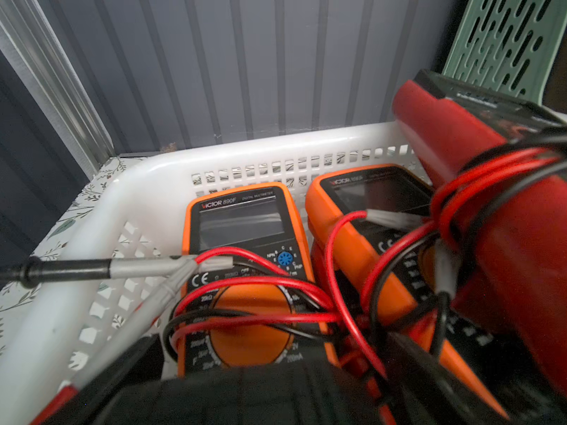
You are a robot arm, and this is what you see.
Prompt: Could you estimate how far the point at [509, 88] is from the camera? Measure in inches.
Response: Approximately 9.4 in.

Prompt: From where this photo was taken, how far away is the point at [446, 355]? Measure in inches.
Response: Maybe 3.7 in.

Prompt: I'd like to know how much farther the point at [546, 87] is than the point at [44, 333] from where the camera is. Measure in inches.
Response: The point at [546, 87] is 4.8 in farther back.

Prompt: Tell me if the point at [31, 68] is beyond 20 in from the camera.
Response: Nope

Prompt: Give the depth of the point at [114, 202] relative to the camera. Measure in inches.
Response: Maybe 5.7 in.

